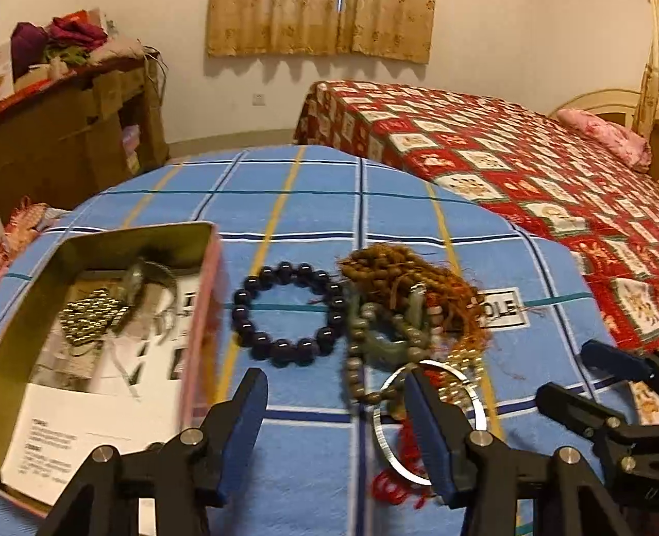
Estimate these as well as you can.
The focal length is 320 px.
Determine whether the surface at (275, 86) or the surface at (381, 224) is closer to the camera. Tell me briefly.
Pretty sure it's the surface at (381, 224).

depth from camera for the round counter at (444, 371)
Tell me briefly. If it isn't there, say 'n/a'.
n/a

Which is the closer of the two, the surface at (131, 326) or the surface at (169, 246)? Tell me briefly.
The surface at (131, 326) is in front.

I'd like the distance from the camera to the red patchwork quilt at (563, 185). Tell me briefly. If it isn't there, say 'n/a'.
It's 0.471 m away.

